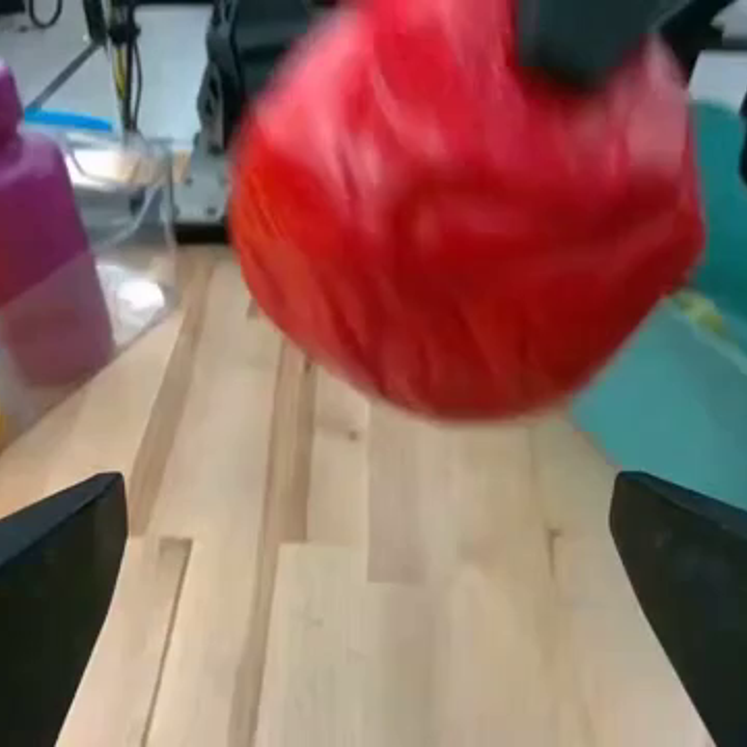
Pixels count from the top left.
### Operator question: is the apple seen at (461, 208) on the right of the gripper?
Yes

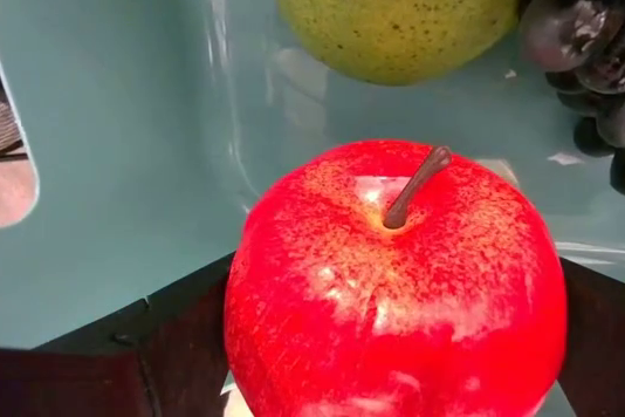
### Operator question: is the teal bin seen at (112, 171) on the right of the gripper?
No

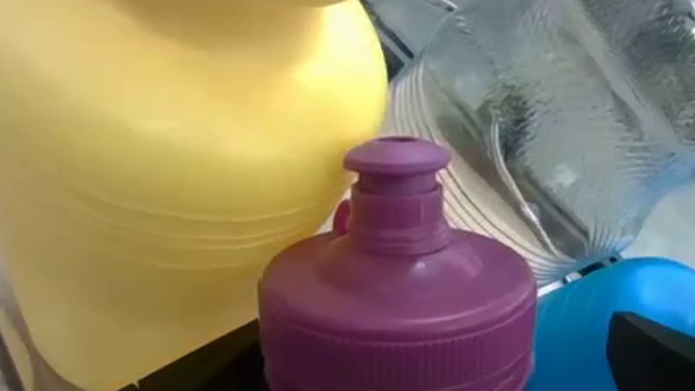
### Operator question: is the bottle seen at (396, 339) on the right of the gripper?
No

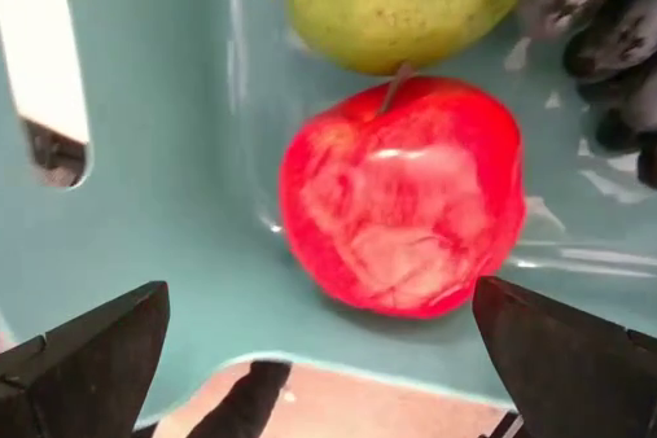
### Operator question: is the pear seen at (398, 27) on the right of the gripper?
Yes

